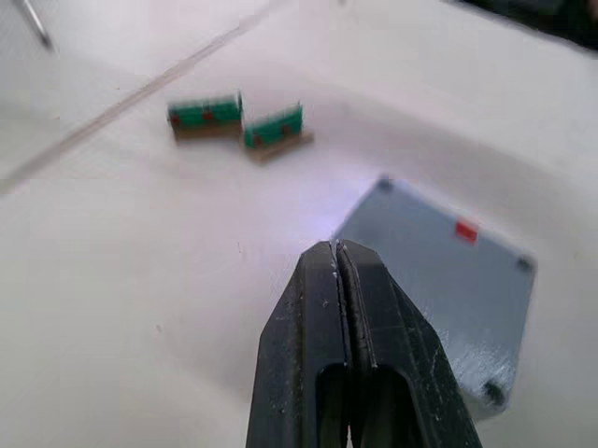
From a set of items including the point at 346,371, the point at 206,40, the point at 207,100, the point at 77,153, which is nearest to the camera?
the point at 346,371

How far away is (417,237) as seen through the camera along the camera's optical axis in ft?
0.481

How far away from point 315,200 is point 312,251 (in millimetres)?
138

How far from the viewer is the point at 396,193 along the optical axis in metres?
0.160

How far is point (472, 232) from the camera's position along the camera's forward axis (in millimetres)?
154

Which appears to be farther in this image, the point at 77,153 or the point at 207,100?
the point at 207,100

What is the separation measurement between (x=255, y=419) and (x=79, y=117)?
240 millimetres

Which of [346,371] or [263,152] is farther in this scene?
[263,152]

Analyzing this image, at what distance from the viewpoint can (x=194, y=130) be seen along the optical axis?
238mm

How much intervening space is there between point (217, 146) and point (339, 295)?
18.4cm

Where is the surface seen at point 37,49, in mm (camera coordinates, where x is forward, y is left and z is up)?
(262, 188, 125)

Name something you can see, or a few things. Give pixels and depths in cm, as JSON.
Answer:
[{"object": "lid", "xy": [438, 280], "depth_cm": 13.6}]

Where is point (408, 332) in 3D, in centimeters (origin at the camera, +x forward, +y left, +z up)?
(6.3, -1.9, -1.9)

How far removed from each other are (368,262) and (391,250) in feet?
0.217

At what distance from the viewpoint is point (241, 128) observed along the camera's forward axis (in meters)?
0.246

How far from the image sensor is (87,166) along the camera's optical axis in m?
0.207

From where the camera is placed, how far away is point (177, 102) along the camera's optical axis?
0.252 metres

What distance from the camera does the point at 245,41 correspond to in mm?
319
